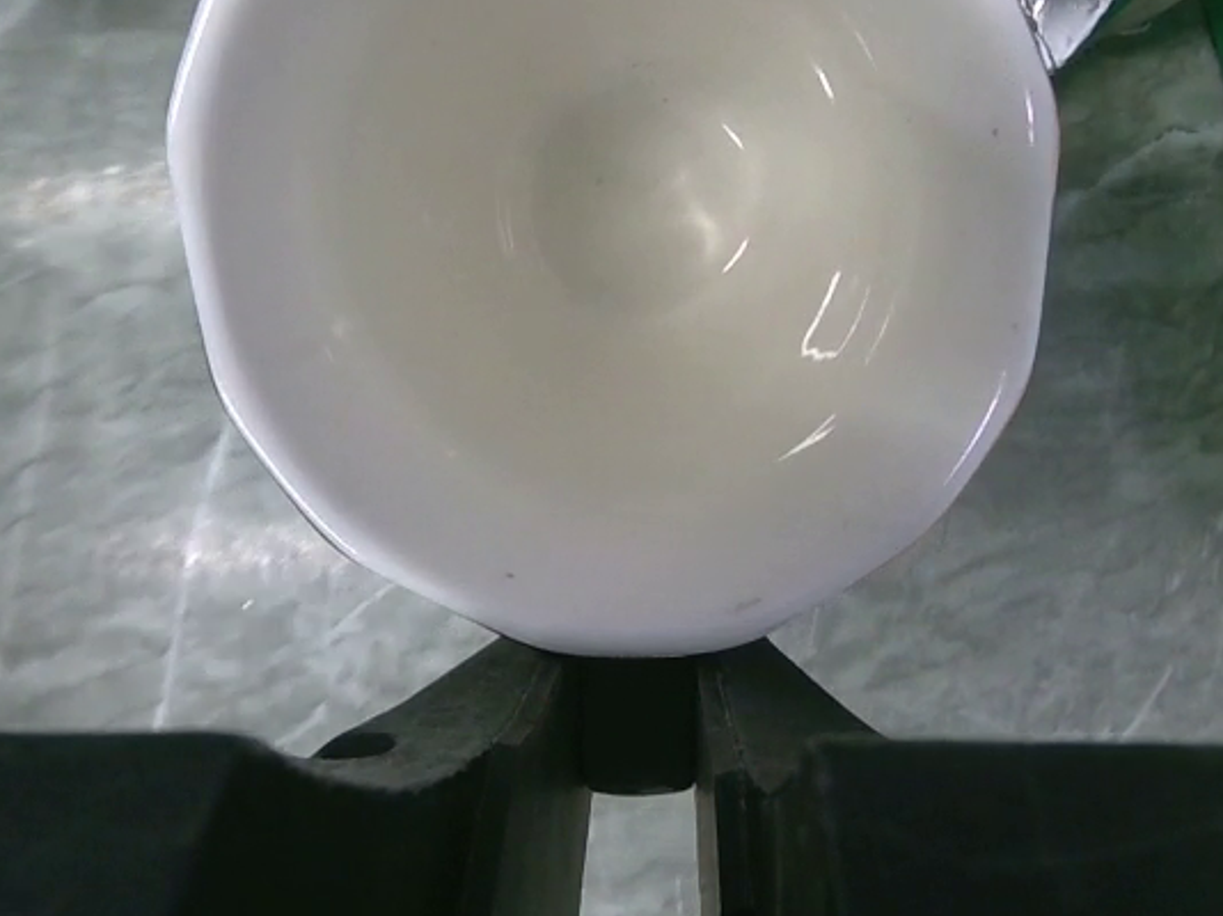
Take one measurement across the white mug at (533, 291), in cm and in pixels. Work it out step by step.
Actual size ≈ 8.3 cm
Opposite edges: (195, 291), (1040, 291)
Apparent size = 1040 − 195 = 845 px
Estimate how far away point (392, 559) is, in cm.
9.4
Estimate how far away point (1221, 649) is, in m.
0.222
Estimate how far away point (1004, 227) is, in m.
0.090
